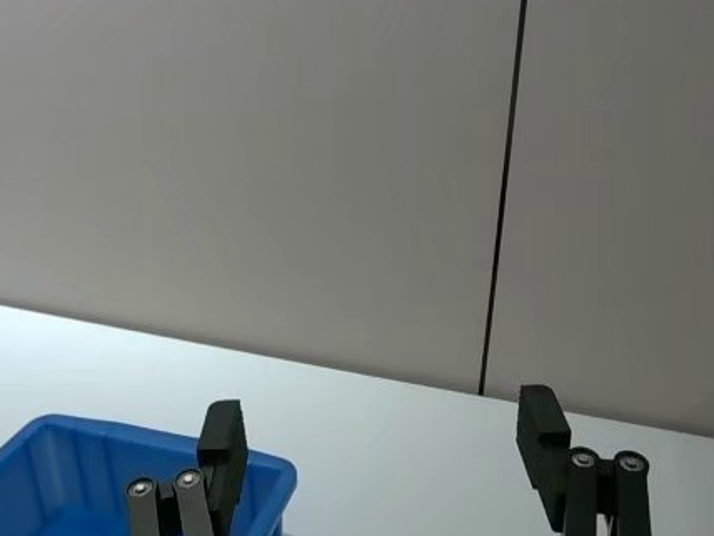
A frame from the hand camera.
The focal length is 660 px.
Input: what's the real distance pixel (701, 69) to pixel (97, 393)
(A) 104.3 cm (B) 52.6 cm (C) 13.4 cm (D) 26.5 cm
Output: (B) 52.6 cm
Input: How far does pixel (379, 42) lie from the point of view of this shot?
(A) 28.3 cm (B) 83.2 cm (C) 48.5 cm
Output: (C) 48.5 cm
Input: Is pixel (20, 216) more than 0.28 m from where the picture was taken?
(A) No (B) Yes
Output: (B) Yes
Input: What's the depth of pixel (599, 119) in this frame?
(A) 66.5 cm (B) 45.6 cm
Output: (B) 45.6 cm
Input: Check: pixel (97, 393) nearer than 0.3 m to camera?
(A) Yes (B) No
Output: (B) No
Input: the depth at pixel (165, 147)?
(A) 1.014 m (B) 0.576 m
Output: (B) 0.576 m
